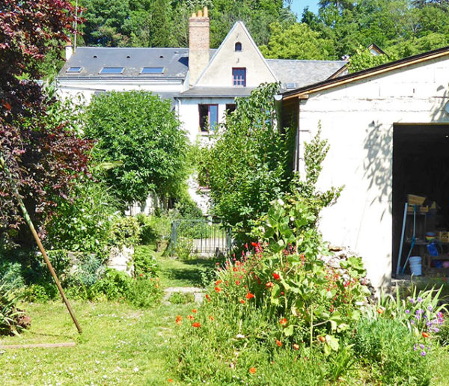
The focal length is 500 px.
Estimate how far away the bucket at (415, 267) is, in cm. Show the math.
Endpoints: (415, 256), (415, 276)
Actual size ≈ 39.6 cm
Apparent size = 276 − 256 = 20 px
Depth = focal length × actual size / apparent size = 500 × 39.6 / 20 = 990.0 cm
